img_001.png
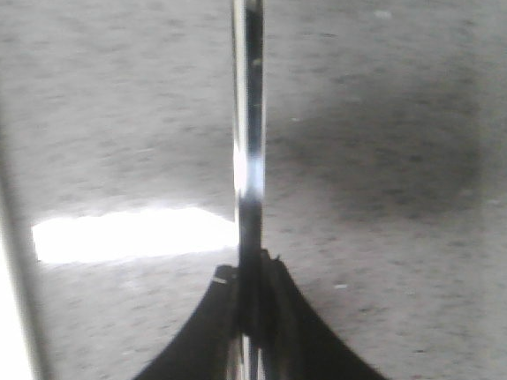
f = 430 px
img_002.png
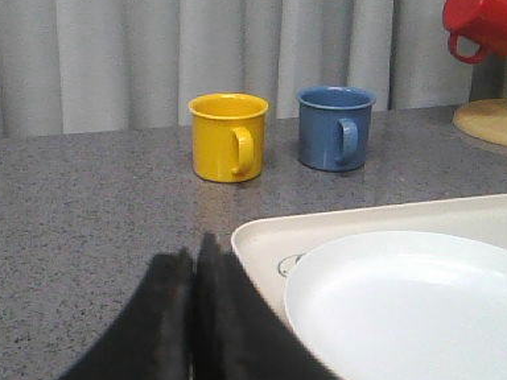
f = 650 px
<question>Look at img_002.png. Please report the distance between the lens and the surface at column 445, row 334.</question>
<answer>About 41.5cm.</answer>
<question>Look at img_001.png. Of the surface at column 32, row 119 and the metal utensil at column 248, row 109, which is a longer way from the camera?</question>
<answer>The surface at column 32, row 119.</answer>
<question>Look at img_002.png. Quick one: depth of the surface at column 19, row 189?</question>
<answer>About 60.1cm.</answer>
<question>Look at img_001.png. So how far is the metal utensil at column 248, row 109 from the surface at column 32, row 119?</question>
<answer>About 14.1cm.</answer>
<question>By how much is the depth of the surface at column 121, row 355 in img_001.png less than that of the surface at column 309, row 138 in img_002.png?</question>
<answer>43.9cm.</answer>
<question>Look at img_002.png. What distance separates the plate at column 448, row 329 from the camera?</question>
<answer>About 41.9cm.</answer>
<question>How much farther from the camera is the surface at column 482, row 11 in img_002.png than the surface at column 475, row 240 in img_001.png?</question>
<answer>47.6cm.</answer>
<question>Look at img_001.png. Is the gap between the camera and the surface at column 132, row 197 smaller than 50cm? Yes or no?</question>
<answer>Yes.</answer>
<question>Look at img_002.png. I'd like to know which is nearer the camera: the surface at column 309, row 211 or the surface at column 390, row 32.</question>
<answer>The surface at column 309, row 211.</answer>
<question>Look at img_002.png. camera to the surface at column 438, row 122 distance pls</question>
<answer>About 81.4cm.</answer>
